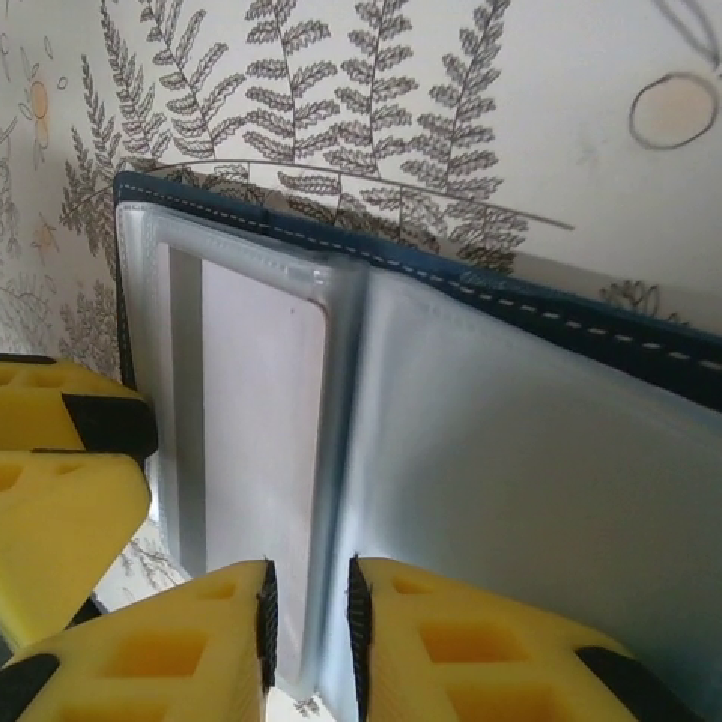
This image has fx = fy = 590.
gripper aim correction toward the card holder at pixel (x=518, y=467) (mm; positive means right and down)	(27, -26)
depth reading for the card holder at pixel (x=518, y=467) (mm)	78
